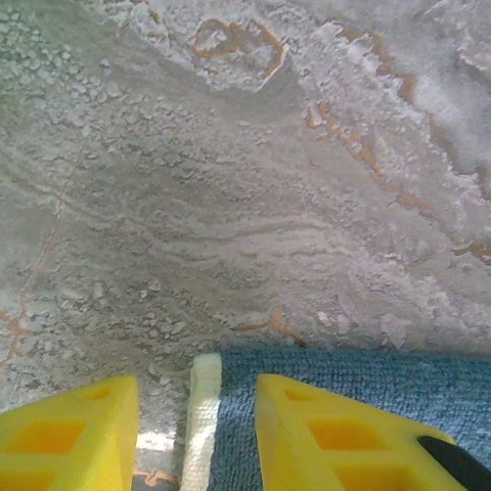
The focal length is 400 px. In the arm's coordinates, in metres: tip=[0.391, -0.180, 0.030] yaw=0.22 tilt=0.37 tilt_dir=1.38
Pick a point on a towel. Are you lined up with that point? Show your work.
Towel: at (462, 396)
Where the gripper would land: (190, 377)
Gap right in the image ≈ 0.073 m
Gap up in the image ≈ -0.008 m
Image right, in the arm's axes = (cos(yaw), sin(yaw)) = (cos(0.22), sin(0.22)) = (0.976, 0.218)
Image up, in the arm's axes = (-sin(yaw), cos(yaw)) = (-0.218, 0.976)
Move = gap right × image right + gap up × image up = 0.073 × (0.976, 0.218) + (-0.008) × (-0.218, 0.976) = (0.073, 0.008) m
Target = tip + move = (0.391, -0.180) + (0.073, 0.008) = (0.464, -0.172) m
Length of the move = √(0.073² + 0.008²) = 0.073 m
Lined up (within 0.02 m)? 0.073 ≥ 0.02, so no
